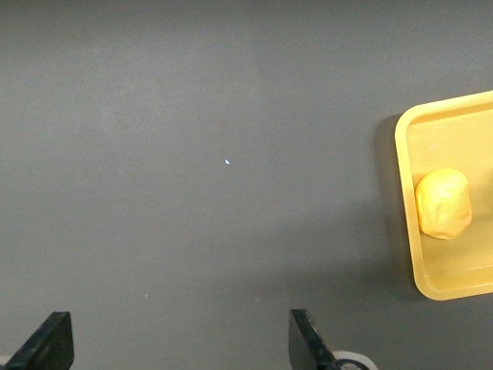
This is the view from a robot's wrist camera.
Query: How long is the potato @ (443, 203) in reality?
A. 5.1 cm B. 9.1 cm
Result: B
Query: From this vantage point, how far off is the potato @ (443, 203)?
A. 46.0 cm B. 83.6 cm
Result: A
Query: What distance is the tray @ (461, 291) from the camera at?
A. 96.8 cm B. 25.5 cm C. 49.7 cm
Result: C
